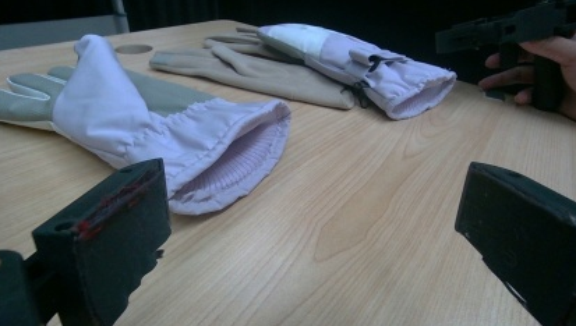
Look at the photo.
The actual distance between pixel (149,131) and pixel (414,304) is close to 0.172 meters.
The actual distance between pixel (324,13) and pixel (338,255) is close to 0.523 meters.
The actual distance between pixel (133,252) and pixel (147,57) is close to 0.388 meters.
